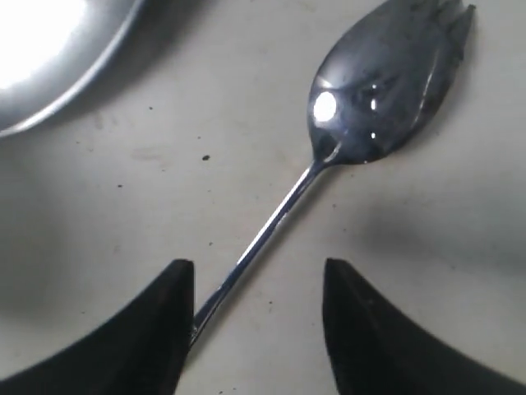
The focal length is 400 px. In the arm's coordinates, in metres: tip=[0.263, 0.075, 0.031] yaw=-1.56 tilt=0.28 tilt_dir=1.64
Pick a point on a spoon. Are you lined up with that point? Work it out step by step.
Spoon: at (382, 81)
Where the gripper would land: (291, 220)
Gap right in the picture ~ 0.028 m
Gap up in the picture ~ 0.056 m
Picture right, in the arm's axes = (cos(yaw), sin(yaw)) = (cos(-1.56), sin(-1.56)) = (0.011, -1.000)
Picture up, in the arm's axes = (-sin(yaw), cos(yaw)) = (1.000, 0.011)
Move = gap right * picture right + gap up * picture up = 0.028 * (0.011, -1.000) + 0.056 * (1.000, 0.011) = (0.056, -0.027) m
Goal = tip + move = (0.263, 0.075) + (0.056, -0.027) = (0.319, 0.048) m
Distance to move = sqrt(0.056**2 + (-0.027)**2) = 0.062 m
Lined up (within 0.02 m)? 0.062 >= 0.02, so no
